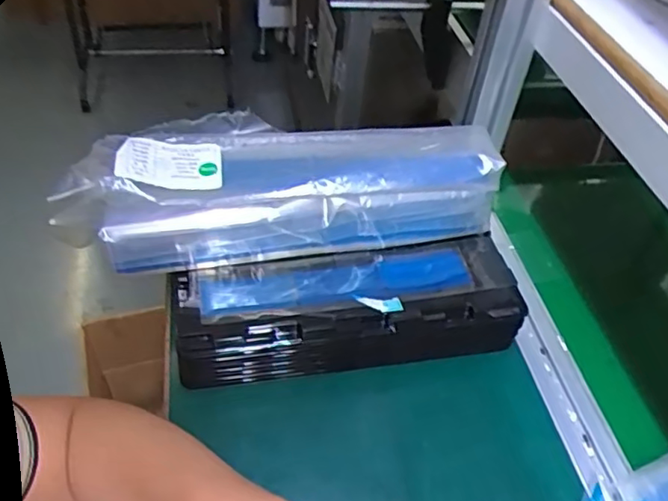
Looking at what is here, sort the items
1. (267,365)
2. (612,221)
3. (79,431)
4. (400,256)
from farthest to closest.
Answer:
(612,221)
(400,256)
(267,365)
(79,431)

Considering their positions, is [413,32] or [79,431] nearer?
[79,431]

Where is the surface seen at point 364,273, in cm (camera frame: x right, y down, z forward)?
(2.6, 2.0, 52.1)

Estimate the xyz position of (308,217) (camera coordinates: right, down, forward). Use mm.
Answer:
(-20, -26, 468)

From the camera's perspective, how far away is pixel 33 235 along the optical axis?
4.388 feet

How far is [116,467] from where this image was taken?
380 millimetres

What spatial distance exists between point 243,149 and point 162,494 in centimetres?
27.0

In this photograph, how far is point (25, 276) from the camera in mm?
1361

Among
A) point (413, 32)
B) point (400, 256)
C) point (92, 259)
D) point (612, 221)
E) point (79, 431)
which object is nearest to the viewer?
point (79, 431)

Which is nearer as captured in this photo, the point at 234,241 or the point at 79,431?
the point at 79,431

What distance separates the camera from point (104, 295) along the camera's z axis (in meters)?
1.34

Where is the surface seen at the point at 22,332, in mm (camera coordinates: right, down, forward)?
(-729, 191, 1392)

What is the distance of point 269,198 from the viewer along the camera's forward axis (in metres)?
0.45

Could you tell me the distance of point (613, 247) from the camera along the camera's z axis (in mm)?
807

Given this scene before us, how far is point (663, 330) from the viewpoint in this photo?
84.4cm

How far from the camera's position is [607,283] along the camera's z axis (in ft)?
2.75

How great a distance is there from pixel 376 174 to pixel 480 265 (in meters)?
0.15

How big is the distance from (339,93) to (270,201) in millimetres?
656

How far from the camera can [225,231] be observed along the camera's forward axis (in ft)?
1.50

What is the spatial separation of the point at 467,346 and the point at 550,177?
35.9 centimetres

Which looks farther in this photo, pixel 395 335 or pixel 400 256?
pixel 400 256

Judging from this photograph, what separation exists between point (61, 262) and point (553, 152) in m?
1.09

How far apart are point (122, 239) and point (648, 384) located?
79.1cm
